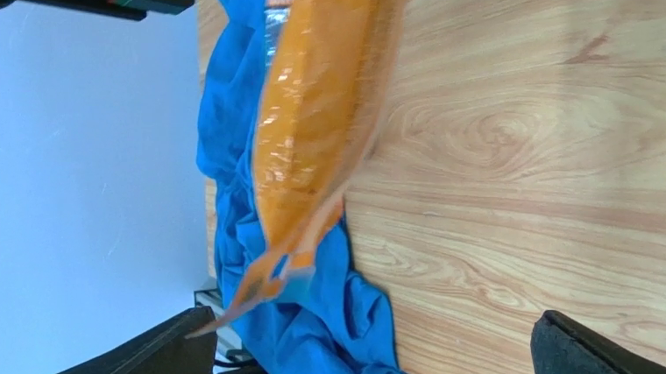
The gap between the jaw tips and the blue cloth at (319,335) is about 351 millimeters.
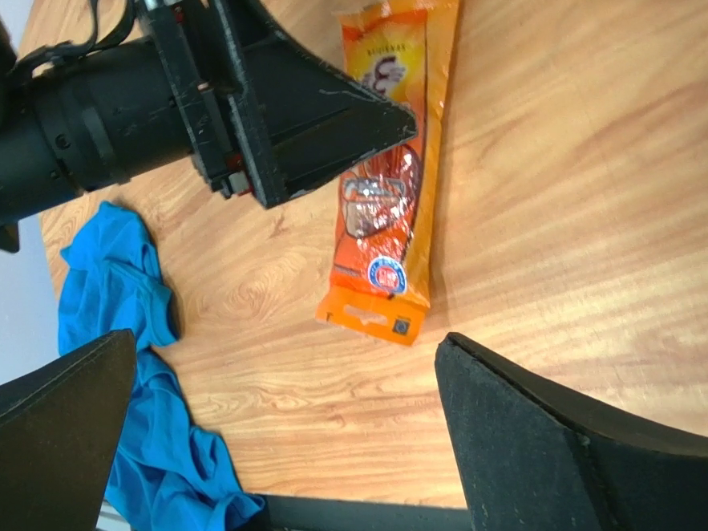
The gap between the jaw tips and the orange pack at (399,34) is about 190 millimeters.
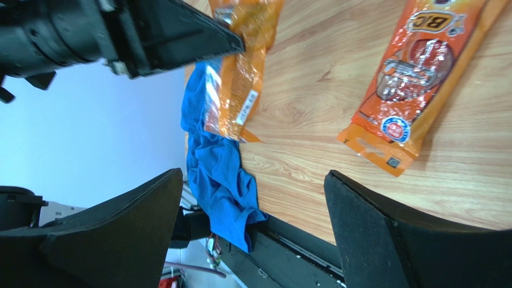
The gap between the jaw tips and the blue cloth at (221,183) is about 387 millimeters.
